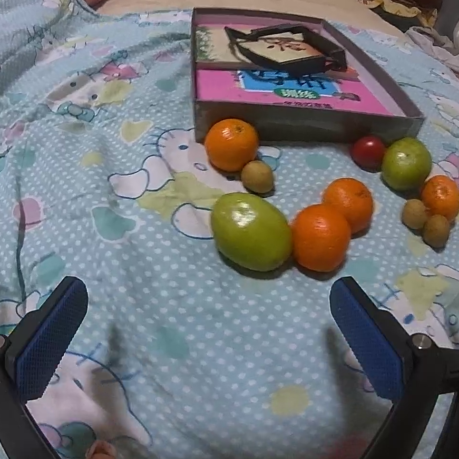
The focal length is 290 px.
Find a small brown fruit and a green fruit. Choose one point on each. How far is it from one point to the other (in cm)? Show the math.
Small brown fruit: pixel (413, 213), depth ≈ 18.0 cm
Green fruit: pixel (252, 232), depth ≈ 15.2 cm
Gap across the image ≈ 12.9 cm
Depth gap = 18.0 - 15.2 = 2.8 cm
Total distance = √(gap across the image² + depth gap²) = √(12.9² + 2.8²) = 13.2 cm
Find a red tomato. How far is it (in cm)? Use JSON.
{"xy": [368, 151], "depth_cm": 22.4}
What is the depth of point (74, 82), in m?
0.268
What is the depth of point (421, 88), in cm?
33.4
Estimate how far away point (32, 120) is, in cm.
24.3
